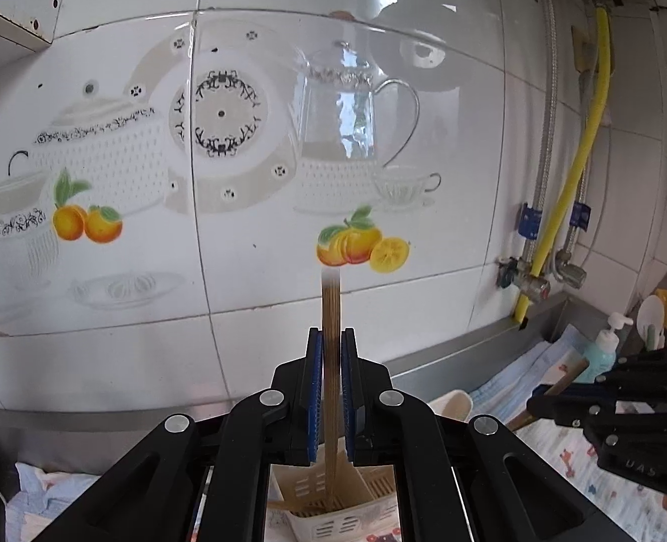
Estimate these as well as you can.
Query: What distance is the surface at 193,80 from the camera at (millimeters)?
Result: 172
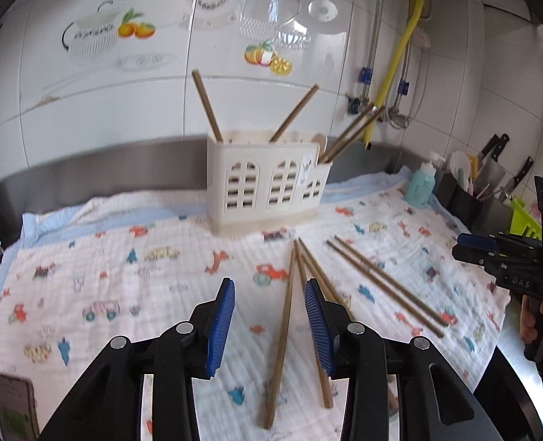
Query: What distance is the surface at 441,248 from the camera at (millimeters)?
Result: 384
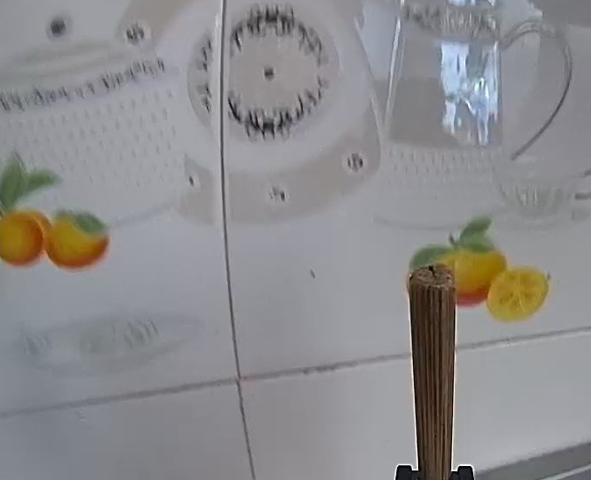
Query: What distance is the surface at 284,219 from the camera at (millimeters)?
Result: 277
